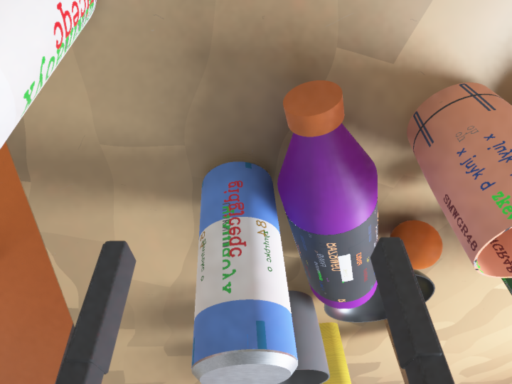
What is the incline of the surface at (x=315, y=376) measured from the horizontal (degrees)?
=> 90
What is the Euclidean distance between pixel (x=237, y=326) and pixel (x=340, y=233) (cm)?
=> 9
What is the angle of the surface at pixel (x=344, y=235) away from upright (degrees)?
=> 84
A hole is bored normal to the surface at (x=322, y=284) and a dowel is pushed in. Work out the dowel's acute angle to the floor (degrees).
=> 54
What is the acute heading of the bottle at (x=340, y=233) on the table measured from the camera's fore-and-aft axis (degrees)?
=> 12
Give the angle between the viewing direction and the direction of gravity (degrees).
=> 47
